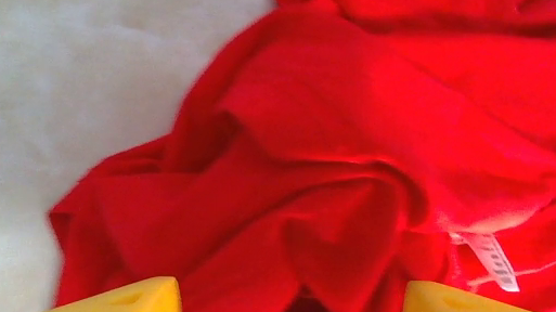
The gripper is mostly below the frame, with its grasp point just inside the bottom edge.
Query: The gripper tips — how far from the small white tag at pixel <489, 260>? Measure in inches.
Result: 4
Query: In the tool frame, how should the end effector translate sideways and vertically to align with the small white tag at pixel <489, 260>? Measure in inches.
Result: 3 right and 2 down
